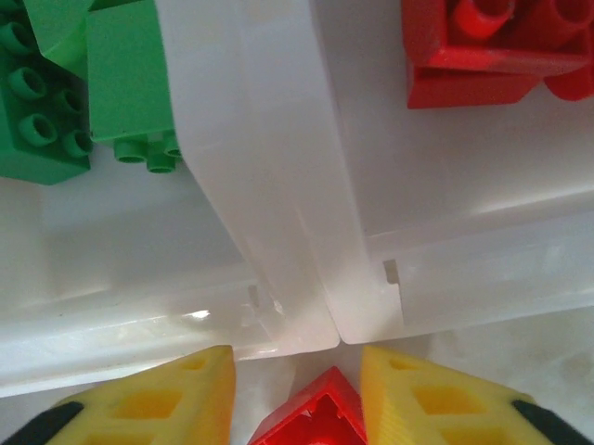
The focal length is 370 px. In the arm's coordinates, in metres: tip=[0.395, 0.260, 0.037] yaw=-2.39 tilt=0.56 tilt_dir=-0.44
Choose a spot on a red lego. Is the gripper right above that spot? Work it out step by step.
Red lego: at (322, 414)
Spot straight below the gripper: (318, 338)
Offset right in the image ~ 0.005 m
Offset up in the image ~ -0.015 m
Image right, in the arm's axes = (cos(yaw), sin(yaw)) = (cos(-2.39), sin(-2.39)) = (-0.731, -0.683)
Image up, in the arm's axes = (-sin(yaw), cos(yaw)) = (0.683, -0.731)
Move = offset right * image right + offset up * image up = 0.005 * (-0.731, -0.683) + (-0.015) * (0.683, -0.731) = (-0.014, 0.008) m
New position = tip + move = (0.395, 0.260) + (-0.014, 0.008) = (0.381, 0.268) m
Length of the move = sqrt((-0.014)**2 + 0.008**2) = 0.016 m
Lined up (within 0.02 m)? 0.016 < 0.02, so yes
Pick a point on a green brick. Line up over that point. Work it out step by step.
Green brick: at (46, 146)
Spot straight below the gripper: (318, 338)
Offset right in the image ~ -0.086 m
Offset up in the image ~ 0.064 m
Image right, in the arm's axes = (cos(yaw), sin(yaw)) = (cos(-2.39), sin(-2.39)) = (-0.731, -0.683)
Image up, in the arm's axes = (-sin(yaw), cos(yaw)) = (0.683, -0.731)
Move = offset right * image right + offset up * image up = -0.086 * (-0.731, -0.683) + 0.064 * (0.683, -0.731) = (0.107, 0.012) m
New position = tip + move = (0.395, 0.260) + (0.107, 0.012) = (0.502, 0.272) m
Length of the move = sqrt(0.107**2 + 0.012**2) = 0.108 m
Lined up to begin with (within 0.02 m)? 0.108 >= 0.02, so no
